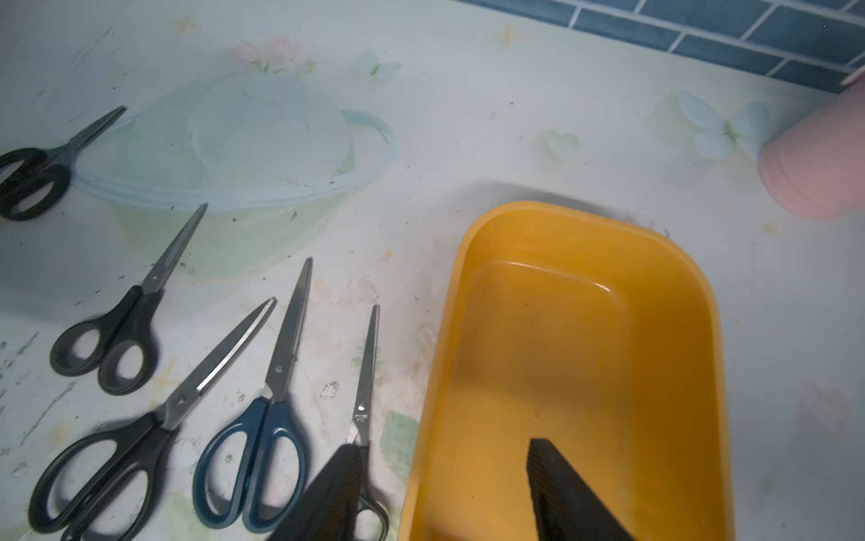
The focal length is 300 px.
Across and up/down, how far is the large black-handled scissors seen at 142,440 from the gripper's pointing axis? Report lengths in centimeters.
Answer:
19.2 centimeters to the left, then 8.8 centimeters down.
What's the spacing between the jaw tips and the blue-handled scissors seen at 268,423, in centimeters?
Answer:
~16.5 centimeters.
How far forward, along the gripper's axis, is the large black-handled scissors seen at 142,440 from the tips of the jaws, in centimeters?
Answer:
~6.9 centimeters.
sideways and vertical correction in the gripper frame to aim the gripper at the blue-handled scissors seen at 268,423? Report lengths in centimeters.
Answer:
11.5 centimeters to the left, then 8.6 centimeters down.
